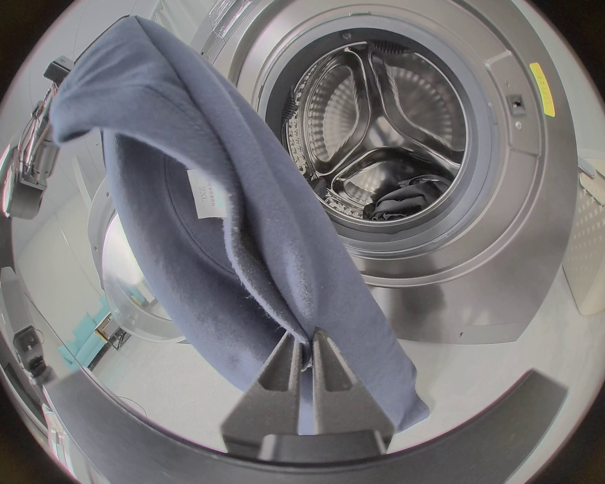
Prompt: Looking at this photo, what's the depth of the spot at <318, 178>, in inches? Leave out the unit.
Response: 20.9

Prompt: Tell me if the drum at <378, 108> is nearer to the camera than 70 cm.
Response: yep

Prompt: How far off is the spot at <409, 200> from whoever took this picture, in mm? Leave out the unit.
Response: 287

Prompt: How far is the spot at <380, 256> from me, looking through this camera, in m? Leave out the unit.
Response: 0.248

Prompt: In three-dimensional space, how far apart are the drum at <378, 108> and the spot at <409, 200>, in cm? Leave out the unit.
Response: 25.5

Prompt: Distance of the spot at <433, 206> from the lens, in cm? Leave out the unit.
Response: 21.7

